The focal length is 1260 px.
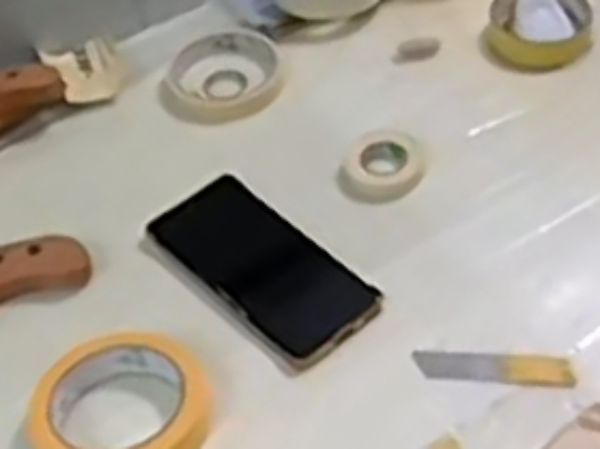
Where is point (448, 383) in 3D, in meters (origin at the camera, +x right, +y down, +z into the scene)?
(0.089, 0.096, 0.754)

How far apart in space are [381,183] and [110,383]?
0.234m

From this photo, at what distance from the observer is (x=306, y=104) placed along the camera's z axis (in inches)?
37.29

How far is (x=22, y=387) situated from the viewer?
782mm

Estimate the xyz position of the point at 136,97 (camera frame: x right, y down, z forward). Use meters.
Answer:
(-0.123, -0.096, 0.971)

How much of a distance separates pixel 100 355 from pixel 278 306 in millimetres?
114

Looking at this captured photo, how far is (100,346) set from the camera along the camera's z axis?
77.5 cm

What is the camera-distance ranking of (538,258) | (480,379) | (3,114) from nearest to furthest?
1. (480,379)
2. (538,258)
3. (3,114)

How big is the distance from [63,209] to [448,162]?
10.64 inches

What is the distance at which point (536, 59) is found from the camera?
37.50 inches

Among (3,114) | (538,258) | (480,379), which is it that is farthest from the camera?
(3,114)

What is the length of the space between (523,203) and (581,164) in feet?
0.176

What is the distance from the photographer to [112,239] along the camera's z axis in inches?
34.07

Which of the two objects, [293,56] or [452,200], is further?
[293,56]

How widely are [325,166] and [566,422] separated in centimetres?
26.6

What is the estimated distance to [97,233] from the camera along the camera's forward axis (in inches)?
34.27

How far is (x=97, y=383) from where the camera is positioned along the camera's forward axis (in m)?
0.776

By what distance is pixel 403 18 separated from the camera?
100.1 cm

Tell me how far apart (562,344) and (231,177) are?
26.4 centimetres

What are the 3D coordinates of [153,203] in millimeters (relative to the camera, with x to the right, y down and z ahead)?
(-101, -15, 889)

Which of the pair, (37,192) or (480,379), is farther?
(37,192)

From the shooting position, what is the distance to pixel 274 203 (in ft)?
2.859

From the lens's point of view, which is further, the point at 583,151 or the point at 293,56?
the point at 293,56
